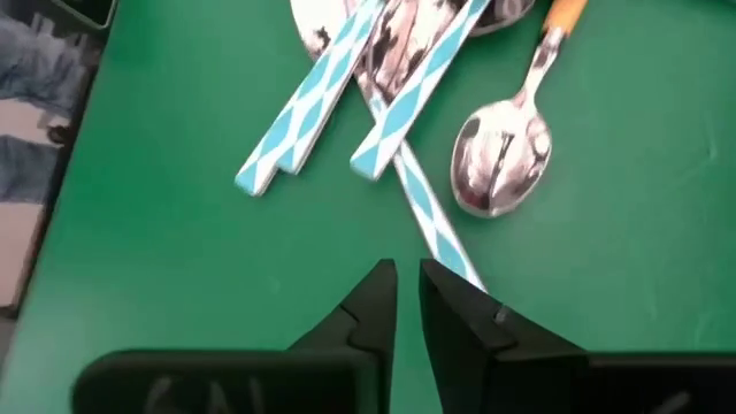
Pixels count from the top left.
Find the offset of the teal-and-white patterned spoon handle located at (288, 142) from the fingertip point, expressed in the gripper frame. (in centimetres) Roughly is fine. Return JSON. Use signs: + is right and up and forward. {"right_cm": -5, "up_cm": 2, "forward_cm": 10}
